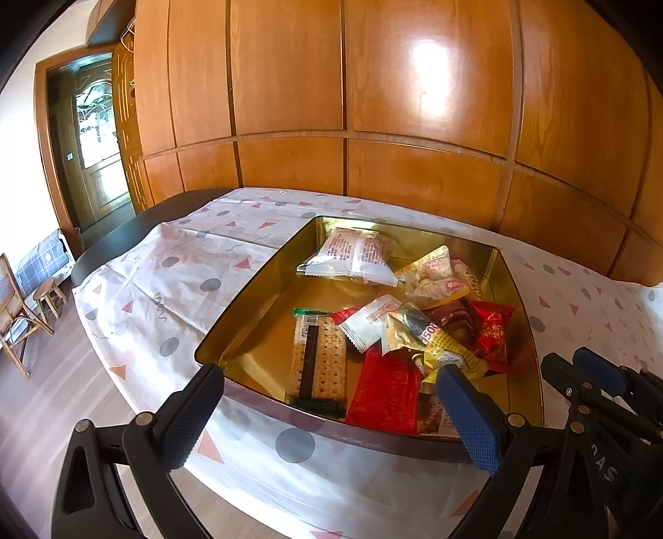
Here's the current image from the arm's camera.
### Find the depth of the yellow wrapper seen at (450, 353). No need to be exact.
18 centimetres

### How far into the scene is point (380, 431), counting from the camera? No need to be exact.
13 centimetres

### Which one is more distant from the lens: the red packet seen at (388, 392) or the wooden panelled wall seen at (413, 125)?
the wooden panelled wall

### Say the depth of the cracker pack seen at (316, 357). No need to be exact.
21 centimetres

